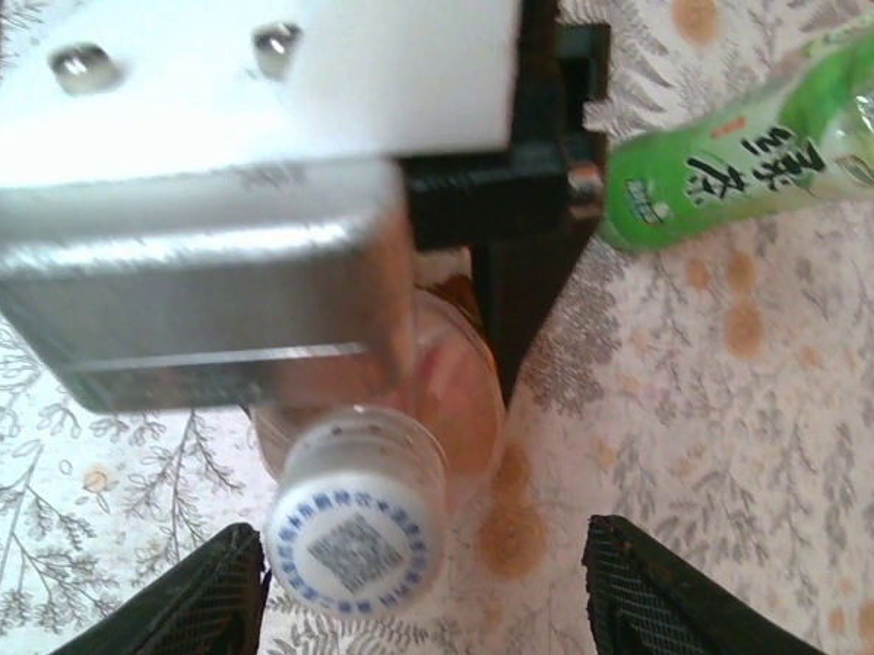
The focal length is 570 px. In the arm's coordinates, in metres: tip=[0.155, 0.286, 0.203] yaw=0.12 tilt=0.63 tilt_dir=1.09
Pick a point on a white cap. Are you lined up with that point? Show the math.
White cap: at (355, 525)
Going straight down, the gripper lands at: (426, 546)
Gap right in the image ≈ -0.013 m
Gap up in the image ≈ 0.006 m
Image right, in the arm's axes = (cos(yaw), sin(yaw)) = (cos(0.12), sin(0.12)) = (0.993, 0.120)
Image up, in the arm's axes = (-sin(yaw), cos(yaw)) = (-0.120, 0.993)
Move = gap right * image right + gap up * image up = -0.013 * (0.993, 0.120) + 0.006 * (-0.120, 0.993) = (-0.014, 0.004) m
Target = tip + move = (0.155, 0.286) + (-0.014, 0.004) = (0.141, 0.290) m
Length of the move = sqrt((-0.014)^2 + 0.004^2) = 0.015 m
Lined up (within 0.02 m)? 0.015 < 0.02, so yes
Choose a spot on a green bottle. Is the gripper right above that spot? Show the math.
Green bottle: at (794, 145)
Going straight down, the gripper lands at: (426, 546)
Gap right in the image ≈ 0.186 m
Gap up in the image ≈ 0.118 m
Image right, in the arm's axes = (cos(yaw), sin(yaw)) = (cos(0.12), sin(0.12)) = (0.993, 0.120)
Image up, in the arm's axes = (-sin(yaw), cos(yaw)) = (-0.120, 0.993)
Move = gap right * image right + gap up * image up = 0.186 * (0.993, 0.120) + 0.118 * (-0.120, 0.993) = (0.171, 0.139) m
Target = tip + move = (0.155, 0.286) + (0.171, 0.139) = (0.326, 0.425) m
Length of the move = sqrt(0.171^2 + 0.139^2) = 0.220 m
Lined up (within 0.02 m)? 0.220 >= 0.02, so no
